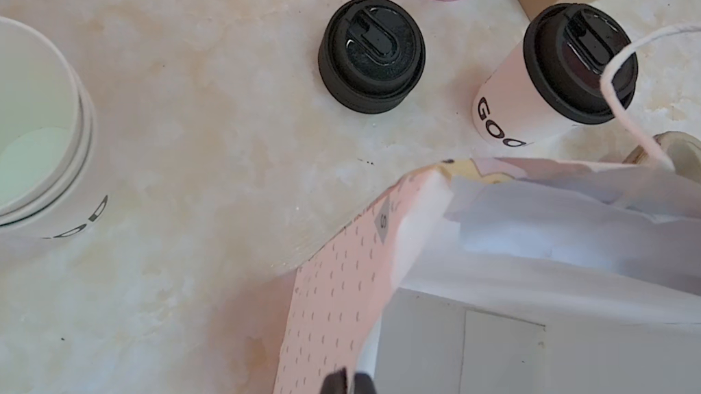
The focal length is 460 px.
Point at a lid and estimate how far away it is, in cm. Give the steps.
Pixel: (372, 47)
Edge pixels: (347, 107), (395, 4)
Size in pixels = √((395 − 347)² + (107 − 4)²) = 114 px
Actual size ≈ 9.1 cm
Distance = focal length × actual size ÷ size in pixels = 460 × 9.1 ÷ 114 = 36.7 cm
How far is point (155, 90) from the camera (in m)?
0.364
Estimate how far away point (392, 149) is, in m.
0.401
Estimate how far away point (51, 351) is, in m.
0.295
